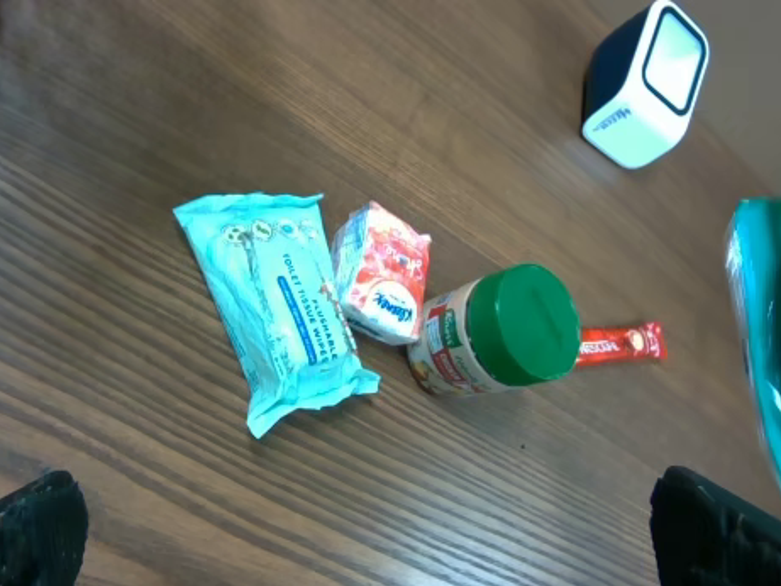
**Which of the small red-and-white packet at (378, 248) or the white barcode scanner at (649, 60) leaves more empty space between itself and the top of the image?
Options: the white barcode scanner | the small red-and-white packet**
the small red-and-white packet

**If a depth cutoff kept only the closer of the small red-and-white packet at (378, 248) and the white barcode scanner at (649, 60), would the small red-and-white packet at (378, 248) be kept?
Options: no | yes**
yes

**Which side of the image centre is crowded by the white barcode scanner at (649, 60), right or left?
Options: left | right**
right

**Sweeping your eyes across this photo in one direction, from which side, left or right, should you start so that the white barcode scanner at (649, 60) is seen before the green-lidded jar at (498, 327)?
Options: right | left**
right

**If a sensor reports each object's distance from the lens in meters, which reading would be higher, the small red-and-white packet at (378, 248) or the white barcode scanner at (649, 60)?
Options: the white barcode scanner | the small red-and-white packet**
the white barcode scanner

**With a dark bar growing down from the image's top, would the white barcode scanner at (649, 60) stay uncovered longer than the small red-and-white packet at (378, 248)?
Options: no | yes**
no

